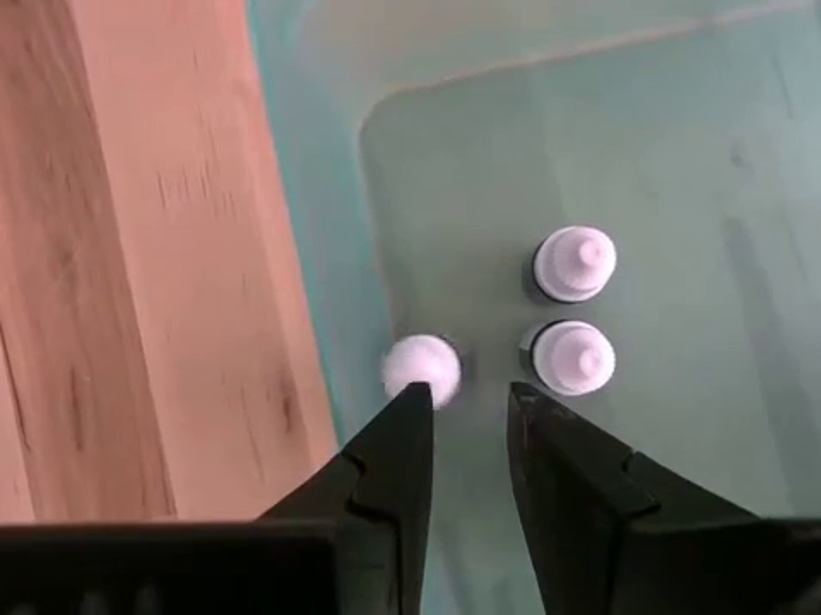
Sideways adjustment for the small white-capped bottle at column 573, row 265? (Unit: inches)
Probably 1.0 inches to the right.
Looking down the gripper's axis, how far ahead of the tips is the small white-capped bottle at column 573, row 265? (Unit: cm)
I'd say 3.0 centimetres.
